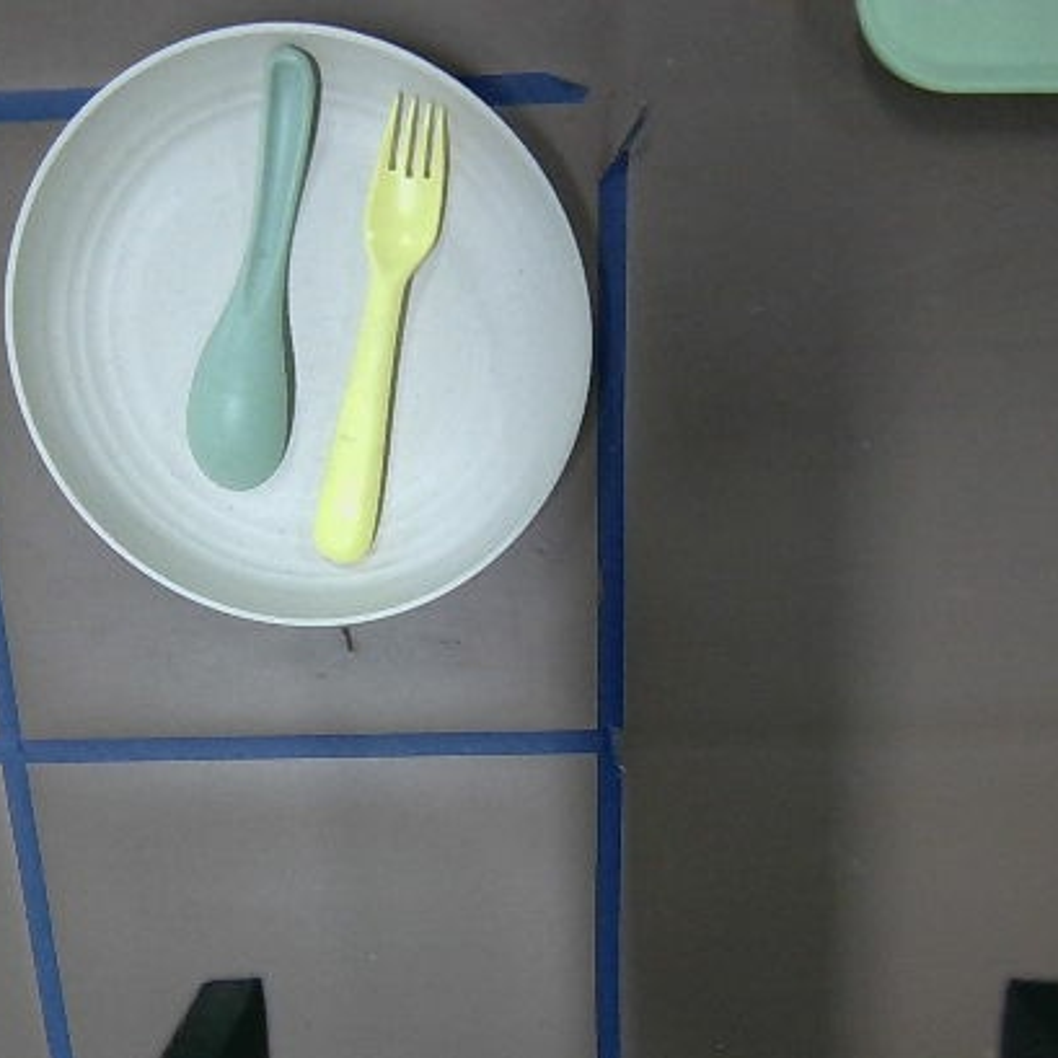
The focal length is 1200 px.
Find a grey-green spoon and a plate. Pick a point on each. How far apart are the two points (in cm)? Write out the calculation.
Grey-green spoon: pixel (239, 399), depth ~ 44.0 cm
Plate: pixel (130, 231), depth ~ 42.9 cm
Gap across the image ~ 6.9 cm
Depth gap = 44.0 - 42.9 = 1.1 cm
Total distance = sqrt(gap across the image**2 + depth gap**2) = sqrt(6.9**2 + 1.1**2) = 7.0 cm
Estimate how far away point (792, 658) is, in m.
0.468
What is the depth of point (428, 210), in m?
0.419
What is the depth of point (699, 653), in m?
0.468
